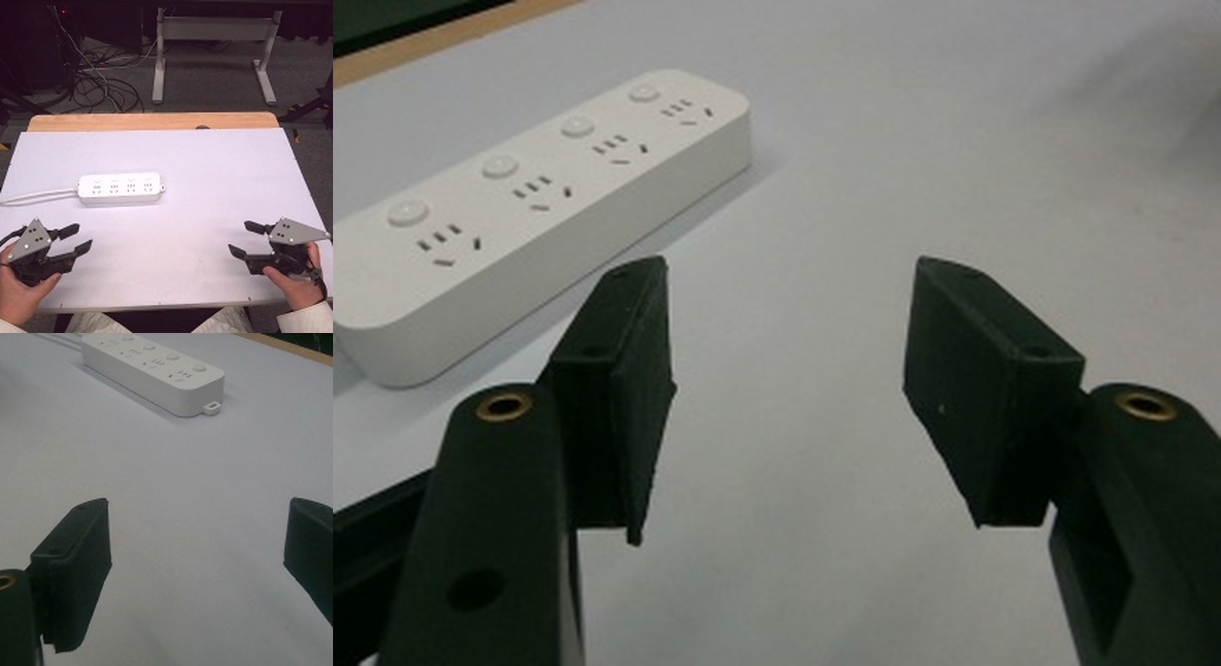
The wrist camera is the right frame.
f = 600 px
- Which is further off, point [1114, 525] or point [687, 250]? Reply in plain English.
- That's point [687, 250].
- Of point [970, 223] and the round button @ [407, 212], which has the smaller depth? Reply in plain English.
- Looks like the round button @ [407, 212].
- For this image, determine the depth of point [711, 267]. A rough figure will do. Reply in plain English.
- Point [711, 267] sits about 26 centimeters away.
